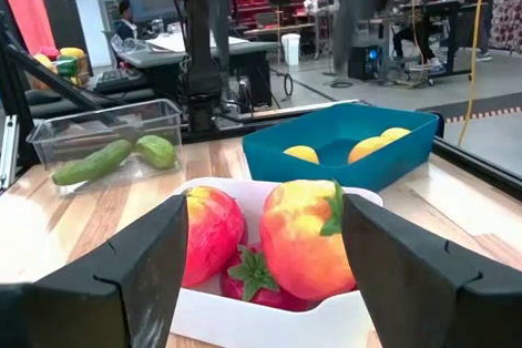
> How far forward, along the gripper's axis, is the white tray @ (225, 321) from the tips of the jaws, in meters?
0.101 m
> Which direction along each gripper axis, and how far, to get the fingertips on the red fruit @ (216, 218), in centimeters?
2.1 cm to the left; 10.4 cm down; 16.7 cm forward
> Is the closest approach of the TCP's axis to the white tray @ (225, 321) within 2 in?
No
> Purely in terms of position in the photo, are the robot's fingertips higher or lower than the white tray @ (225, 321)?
Higher
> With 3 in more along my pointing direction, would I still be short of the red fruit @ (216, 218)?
Yes
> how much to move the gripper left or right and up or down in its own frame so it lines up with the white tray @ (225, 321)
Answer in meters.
0.013 m to the left; 0.149 m down
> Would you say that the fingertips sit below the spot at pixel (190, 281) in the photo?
No
